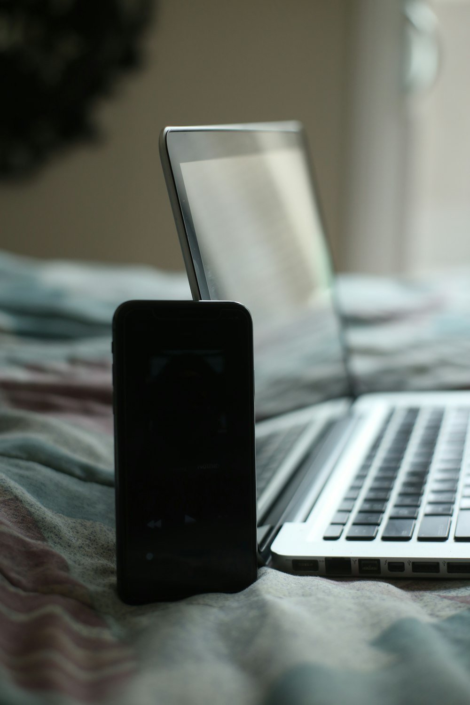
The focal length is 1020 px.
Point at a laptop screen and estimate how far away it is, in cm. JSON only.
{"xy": [263, 254], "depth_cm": 73.6}
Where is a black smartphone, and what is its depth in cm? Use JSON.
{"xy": [184, 449], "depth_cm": 49.2}
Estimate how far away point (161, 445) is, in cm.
48.9
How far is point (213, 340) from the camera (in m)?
0.497
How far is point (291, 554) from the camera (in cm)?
51.8
